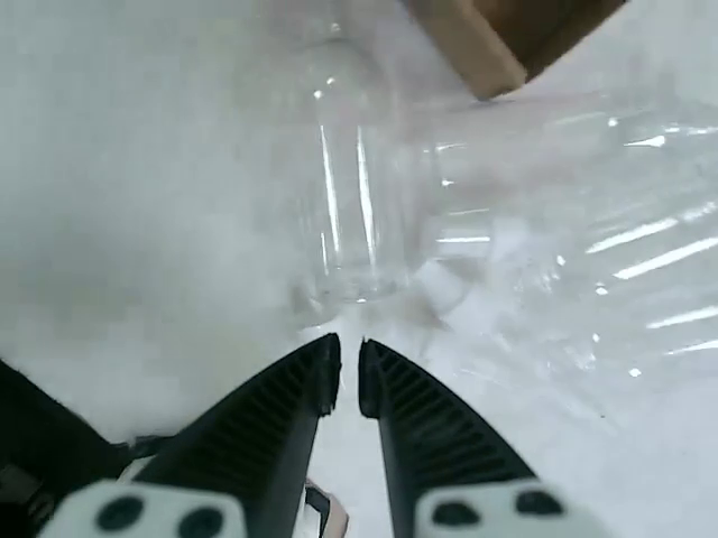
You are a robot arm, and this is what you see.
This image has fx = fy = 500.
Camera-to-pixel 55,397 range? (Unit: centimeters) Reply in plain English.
Pixel 55,397 lies at roughly 23.4 cm from the camera.
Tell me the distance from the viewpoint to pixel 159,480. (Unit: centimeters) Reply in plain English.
From the look of it, pixel 159,480 is 8.3 cm from the camera.
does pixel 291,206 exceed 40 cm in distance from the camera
Nope.
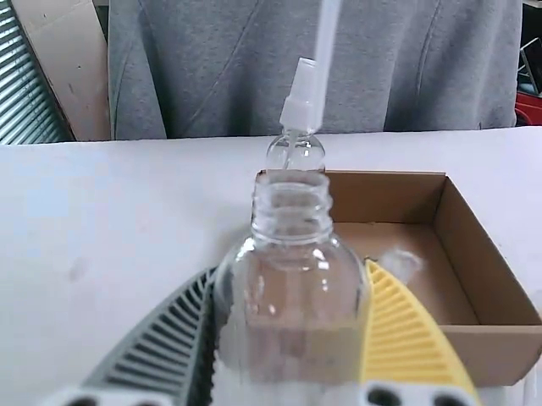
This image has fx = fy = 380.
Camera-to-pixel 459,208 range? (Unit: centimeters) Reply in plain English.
Pixel 459,208 lies at roughly 28.3 cm from the camera.
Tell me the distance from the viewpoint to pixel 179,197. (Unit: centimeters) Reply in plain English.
From the look of it, pixel 179,197 is 36.3 cm from the camera.
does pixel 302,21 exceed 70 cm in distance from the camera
Nope.
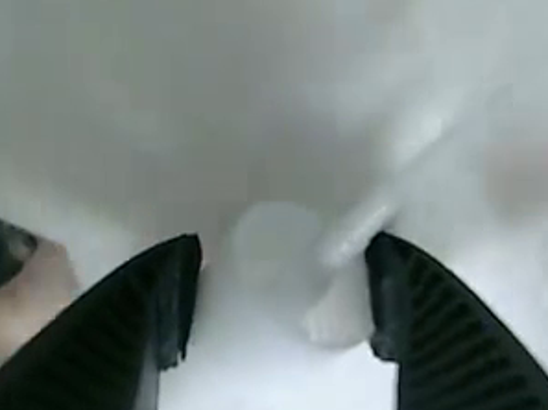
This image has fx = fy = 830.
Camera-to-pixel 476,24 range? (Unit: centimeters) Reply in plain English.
Pixel 476,24 lies at roughly 10.9 cm from the camera.
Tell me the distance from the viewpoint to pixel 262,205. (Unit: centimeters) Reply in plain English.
From the look of it, pixel 262,205 is 13.1 cm from the camera.
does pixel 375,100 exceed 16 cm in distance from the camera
Nope.
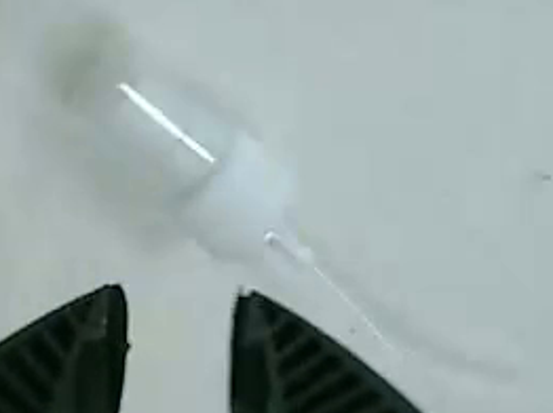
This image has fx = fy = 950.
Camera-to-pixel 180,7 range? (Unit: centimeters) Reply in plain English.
Pixel 180,7 lies at roughly 19.0 cm from the camera.
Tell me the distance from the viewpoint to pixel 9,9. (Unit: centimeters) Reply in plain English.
From the look of it, pixel 9,9 is 17.3 cm from the camera.
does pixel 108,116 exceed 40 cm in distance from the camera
Nope.
